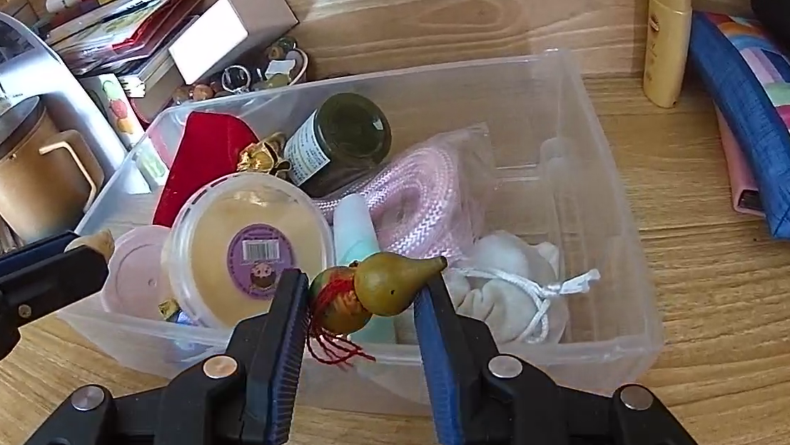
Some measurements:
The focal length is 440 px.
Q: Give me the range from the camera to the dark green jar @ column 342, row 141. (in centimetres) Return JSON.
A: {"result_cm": 21.1}
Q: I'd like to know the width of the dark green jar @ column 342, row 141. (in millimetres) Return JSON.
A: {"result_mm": 38}
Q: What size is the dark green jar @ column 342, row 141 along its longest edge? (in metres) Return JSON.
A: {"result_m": 0.057}
